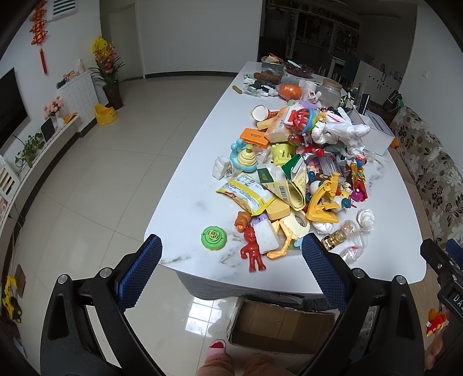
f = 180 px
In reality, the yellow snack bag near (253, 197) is 6.2 cm wide.
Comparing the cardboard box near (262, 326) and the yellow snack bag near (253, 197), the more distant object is the cardboard box.
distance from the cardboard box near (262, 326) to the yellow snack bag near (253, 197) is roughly 83.9 cm
